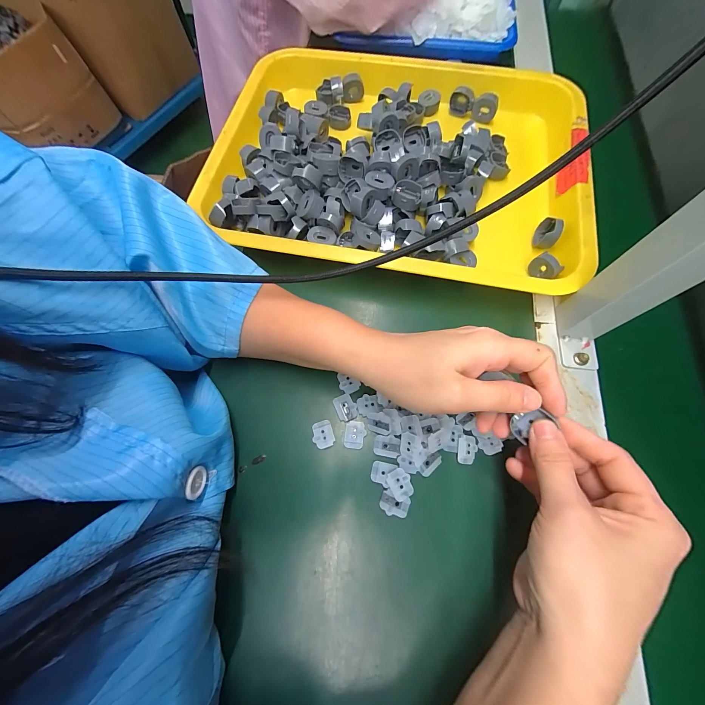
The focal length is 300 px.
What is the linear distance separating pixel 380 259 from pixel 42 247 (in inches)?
7.52

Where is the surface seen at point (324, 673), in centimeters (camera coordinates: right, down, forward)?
(-1.8, 21.0, 19.6)

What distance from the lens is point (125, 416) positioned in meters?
0.188

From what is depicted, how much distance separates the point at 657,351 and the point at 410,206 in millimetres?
389

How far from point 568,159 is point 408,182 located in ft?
0.526

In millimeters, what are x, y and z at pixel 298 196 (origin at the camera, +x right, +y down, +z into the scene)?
(-54, -156, 301)

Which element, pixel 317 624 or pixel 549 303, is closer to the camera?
pixel 317 624

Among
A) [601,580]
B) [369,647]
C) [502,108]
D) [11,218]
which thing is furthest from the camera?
[502,108]

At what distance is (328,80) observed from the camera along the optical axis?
37.4 centimetres

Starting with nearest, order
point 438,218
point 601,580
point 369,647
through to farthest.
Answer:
point 601,580 → point 369,647 → point 438,218

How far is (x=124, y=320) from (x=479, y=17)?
0.532 metres

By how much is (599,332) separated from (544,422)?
0.432 ft

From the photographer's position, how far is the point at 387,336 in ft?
0.675

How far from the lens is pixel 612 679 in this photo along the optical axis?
0.128 metres

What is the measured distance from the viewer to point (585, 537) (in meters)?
0.143

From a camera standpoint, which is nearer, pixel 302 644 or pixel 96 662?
pixel 96 662

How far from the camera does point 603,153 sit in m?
0.464

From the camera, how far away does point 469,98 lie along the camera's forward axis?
35.5 centimetres

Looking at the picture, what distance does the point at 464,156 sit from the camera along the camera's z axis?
29.8cm

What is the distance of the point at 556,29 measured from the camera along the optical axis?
39.42 inches

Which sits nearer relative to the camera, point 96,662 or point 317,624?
point 96,662

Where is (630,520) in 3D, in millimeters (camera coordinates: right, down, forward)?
(139, 84, 151)

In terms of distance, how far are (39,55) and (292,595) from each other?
68.56 inches
